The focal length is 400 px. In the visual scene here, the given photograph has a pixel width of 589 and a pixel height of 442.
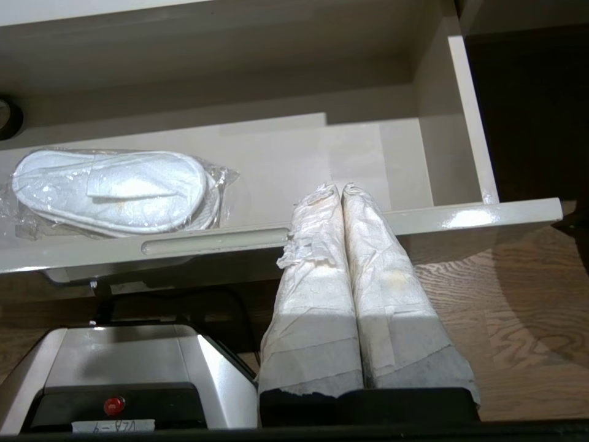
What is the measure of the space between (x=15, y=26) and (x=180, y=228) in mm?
289

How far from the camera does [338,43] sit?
20.01 inches

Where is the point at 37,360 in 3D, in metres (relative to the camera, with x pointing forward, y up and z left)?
(0.650, -0.224, 0.413)

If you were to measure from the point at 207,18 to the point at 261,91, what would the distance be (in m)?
0.118

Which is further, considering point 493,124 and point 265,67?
point 493,124

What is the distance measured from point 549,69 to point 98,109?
1.051 meters

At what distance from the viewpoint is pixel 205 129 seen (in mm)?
548

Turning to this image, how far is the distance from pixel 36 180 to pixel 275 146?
312 mm

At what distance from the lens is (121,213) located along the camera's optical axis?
1.638 feet

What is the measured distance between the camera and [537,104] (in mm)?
976

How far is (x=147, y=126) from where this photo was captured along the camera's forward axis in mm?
556

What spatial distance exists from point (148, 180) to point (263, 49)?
8.78 inches

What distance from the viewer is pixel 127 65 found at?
21.34 inches

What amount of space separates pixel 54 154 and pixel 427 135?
47.2 centimetres

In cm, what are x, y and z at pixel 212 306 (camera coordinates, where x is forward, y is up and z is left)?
(88.9, -18.7, 18.0)

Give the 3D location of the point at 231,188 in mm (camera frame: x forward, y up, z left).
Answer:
(518, 43, 80)

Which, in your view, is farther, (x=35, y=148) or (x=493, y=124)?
(x=493, y=124)

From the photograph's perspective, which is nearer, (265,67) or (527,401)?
(265,67)

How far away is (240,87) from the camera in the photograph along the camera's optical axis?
1.830 ft

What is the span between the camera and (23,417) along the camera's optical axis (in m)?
0.618

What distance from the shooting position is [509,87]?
991 mm
